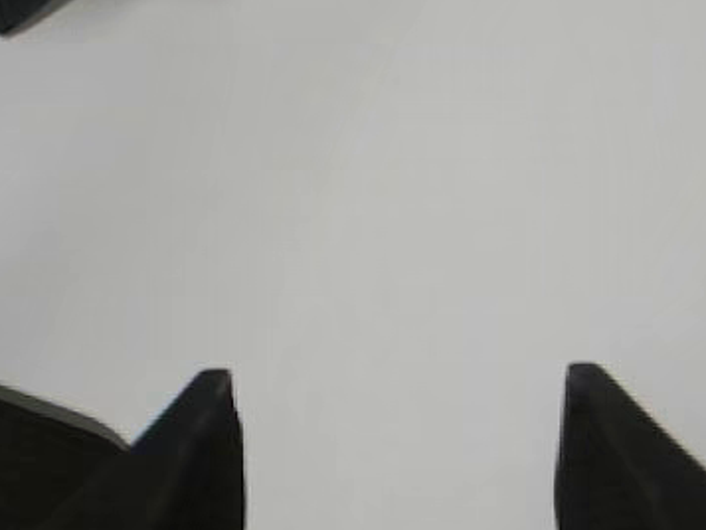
The image puts the surface at (194, 438) at a depth of 10cm.
From the lens, the surface at (705, 475) is about 9cm away.
Along the camera's viewing axis, the surface at (362, 194) is 41cm out.
In the real scene, the surface at (194, 438) and the surface at (608, 143) are separated by 36cm, point to point.
